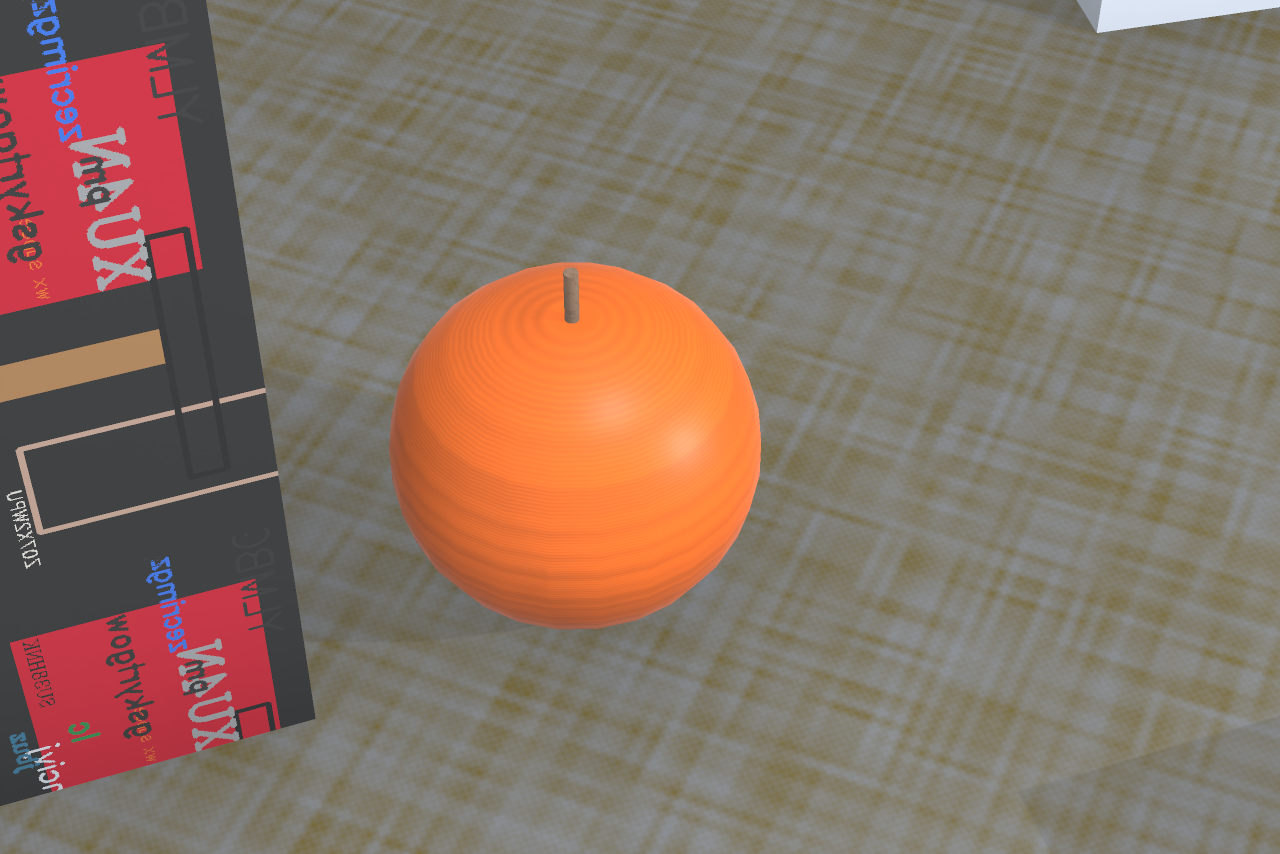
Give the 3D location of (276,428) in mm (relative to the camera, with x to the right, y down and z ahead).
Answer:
(-70, 0, 471)

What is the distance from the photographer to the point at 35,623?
380 mm

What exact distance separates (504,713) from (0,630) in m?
0.089

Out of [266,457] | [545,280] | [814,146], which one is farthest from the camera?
[814,146]

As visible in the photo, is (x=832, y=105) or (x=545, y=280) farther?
(x=832, y=105)

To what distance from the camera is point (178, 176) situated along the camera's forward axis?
33.2 cm

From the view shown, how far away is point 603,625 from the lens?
16.46 inches

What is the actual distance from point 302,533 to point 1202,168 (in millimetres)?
213

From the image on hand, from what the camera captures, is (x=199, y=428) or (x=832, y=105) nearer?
(x=199, y=428)

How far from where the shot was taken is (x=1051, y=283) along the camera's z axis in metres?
0.500

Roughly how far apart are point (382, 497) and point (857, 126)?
0.148 meters

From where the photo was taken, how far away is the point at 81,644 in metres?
0.387

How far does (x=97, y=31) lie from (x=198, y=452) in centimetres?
7.8

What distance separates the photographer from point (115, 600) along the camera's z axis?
38.3 cm

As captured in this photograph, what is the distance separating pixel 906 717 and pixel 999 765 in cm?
1.8

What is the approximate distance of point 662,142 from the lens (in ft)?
1.751

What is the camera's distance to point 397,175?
52.6 cm

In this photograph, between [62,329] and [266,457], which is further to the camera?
[266,457]

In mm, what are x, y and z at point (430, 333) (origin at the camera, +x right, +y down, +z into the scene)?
(-36, -16, 418)

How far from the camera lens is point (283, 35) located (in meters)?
0.562

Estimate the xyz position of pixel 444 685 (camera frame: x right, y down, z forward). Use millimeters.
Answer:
(-34, 45, 426)

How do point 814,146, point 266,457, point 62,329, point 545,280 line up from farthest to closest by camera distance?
point 814,146
point 545,280
point 266,457
point 62,329

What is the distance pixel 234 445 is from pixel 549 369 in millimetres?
56
